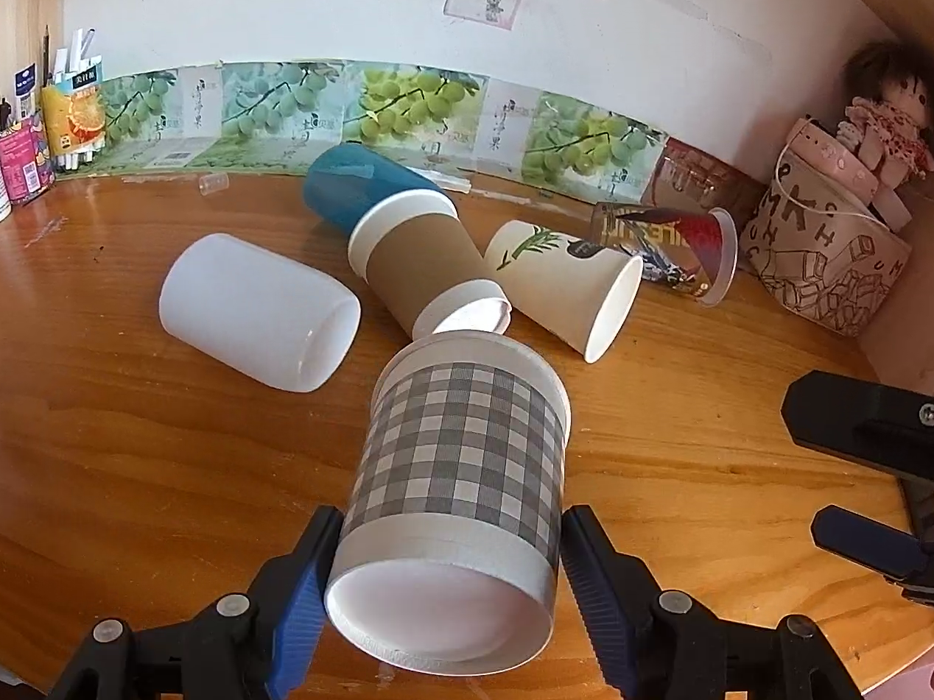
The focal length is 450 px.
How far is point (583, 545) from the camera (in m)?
0.09
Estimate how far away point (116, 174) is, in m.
0.35
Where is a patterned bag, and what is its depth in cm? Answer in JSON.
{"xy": [825, 252], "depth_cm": 35.1}
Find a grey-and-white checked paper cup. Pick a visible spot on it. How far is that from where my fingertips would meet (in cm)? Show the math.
Where the fingertips would meet: pixel (449, 517), depth: about 13.1 cm
Grey-and-white checked paper cup: pixel (460, 466), depth: about 9.8 cm
Ahead = object depth - fingertip depth = 9.8 - 13.1 = -3.3 cm
Right of the fingertips: about 0.3 cm
Down from the fingertips: about -2.0 cm
Distance = sqrt(ahead^2 + right^2 + down^2) = sqrt((-3.3)^2 + 0.3^2 + (-2.0)^2) = 3.9 cm
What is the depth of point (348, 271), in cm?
29.2
